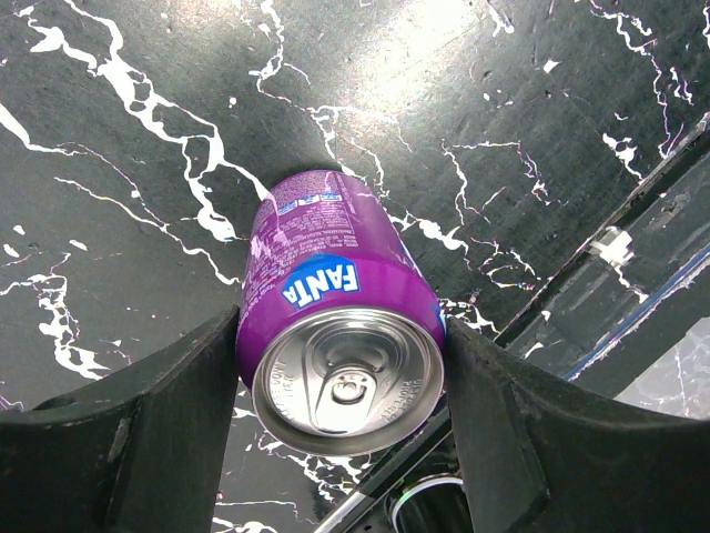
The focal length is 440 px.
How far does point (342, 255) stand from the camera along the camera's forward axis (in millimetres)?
118

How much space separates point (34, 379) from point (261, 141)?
17.3 centimetres

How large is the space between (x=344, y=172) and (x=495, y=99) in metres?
0.082

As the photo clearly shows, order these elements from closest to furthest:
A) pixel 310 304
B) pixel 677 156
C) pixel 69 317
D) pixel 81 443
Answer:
pixel 81 443, pixel 310 304, pixel 69 317, pixel 677 156

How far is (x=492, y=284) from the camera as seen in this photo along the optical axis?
0.260 meters

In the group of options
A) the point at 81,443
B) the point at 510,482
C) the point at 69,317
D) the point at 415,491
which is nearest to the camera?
the point at 81,443

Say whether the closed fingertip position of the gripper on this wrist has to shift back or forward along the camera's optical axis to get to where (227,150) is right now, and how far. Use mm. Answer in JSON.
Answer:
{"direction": "forward", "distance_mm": 47}

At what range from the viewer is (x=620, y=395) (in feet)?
1.099

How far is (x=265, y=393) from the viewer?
12.0 centimetres

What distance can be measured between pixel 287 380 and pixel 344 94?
0.134 m

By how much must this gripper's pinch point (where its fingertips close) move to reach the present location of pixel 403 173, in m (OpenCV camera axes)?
(0.030, -0.067, 0.068)

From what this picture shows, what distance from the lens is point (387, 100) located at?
0.657 feet

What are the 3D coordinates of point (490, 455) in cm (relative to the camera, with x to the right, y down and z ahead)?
(3.0, 3.9, 9.1)

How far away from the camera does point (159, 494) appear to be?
0.078 meters

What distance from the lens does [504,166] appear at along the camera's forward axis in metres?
0.227

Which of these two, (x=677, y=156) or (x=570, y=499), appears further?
(x=677, y=156)

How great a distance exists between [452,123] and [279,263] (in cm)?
13.1

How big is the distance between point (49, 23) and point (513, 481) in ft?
0.693

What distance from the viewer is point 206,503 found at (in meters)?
0.105

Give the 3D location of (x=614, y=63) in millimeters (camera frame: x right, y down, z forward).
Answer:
(133, -102, 214)

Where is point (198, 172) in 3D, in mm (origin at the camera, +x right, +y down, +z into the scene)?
(-68, -44, 198)

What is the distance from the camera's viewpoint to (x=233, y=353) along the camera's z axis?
12.6 cm

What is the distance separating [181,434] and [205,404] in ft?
0.048

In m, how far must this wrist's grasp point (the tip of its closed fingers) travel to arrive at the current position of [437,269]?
0.113

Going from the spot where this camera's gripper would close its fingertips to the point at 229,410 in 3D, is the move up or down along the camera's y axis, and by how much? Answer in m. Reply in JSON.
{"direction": "down", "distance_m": 0.021}

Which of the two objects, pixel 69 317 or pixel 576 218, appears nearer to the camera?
pixel 69 317
